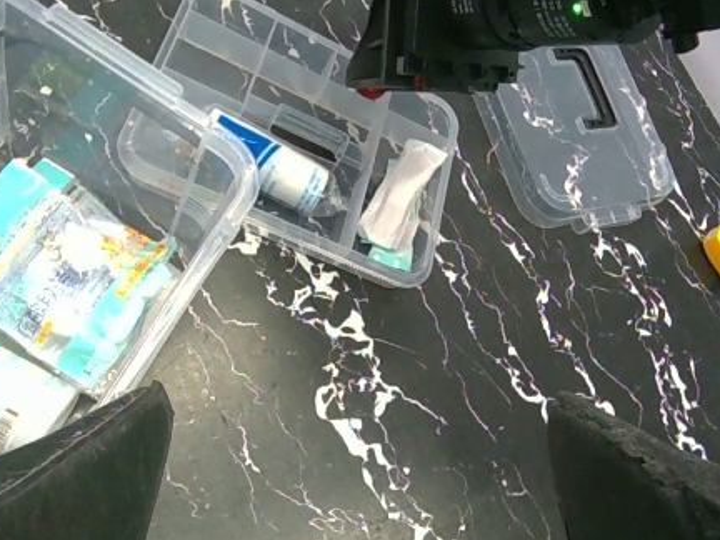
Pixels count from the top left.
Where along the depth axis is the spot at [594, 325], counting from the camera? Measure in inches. The depth is 19.8 inches.
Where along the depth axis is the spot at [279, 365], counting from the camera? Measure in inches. The depth is 15.3 inches.
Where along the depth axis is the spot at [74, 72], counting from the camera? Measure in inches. The depth is 11.6 inches.
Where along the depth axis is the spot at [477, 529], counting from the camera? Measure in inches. The depth is 15.8 inches.
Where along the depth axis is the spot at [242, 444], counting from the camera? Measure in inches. The depth is 14.2 inches.
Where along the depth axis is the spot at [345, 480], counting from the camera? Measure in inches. The depth is 14.9 inches.
